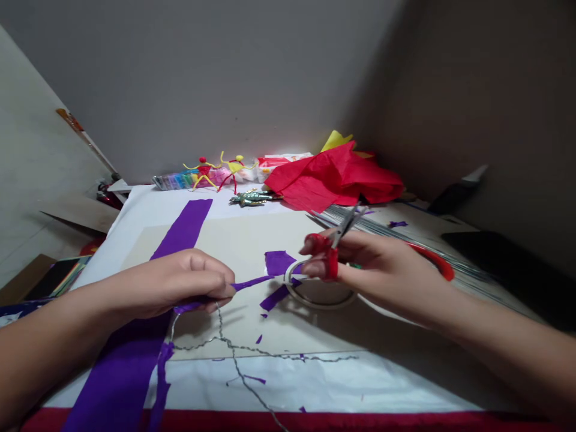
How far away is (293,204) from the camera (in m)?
0.434

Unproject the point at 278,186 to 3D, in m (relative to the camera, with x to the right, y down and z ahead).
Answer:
(-0.025, -0.094, 0.454)

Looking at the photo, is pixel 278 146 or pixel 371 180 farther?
pixel 278 146

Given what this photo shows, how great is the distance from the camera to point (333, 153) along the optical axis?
0.464 m

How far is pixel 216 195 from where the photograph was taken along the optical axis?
0.482m

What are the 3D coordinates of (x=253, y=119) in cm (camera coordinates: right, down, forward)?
(-10.3, -38.2, 55.1)

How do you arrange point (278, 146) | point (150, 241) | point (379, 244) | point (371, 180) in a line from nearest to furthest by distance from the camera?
point (379, 244) → point (150, 241) → point (371, 180) → point (278, 146)

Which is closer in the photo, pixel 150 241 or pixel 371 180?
pixel 150 241

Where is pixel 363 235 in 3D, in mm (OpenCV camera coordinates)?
(60, 22, 182)

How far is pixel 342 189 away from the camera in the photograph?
45.9cm

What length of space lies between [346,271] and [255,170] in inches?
17.59

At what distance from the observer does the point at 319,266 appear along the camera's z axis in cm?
17.3

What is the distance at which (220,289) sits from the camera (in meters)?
0.131

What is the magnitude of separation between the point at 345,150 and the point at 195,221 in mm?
386

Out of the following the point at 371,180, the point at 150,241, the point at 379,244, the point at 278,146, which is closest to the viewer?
the point at 379,244

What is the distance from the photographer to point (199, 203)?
1.440 ft

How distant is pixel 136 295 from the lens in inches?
4.20

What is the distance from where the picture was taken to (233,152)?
551 millimetres

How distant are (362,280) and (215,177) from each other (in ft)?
1.607

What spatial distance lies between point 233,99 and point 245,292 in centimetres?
68.1

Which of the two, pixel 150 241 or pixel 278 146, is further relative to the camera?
pixel 278 146

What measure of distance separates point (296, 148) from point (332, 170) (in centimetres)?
20.2

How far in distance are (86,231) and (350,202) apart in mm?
1785
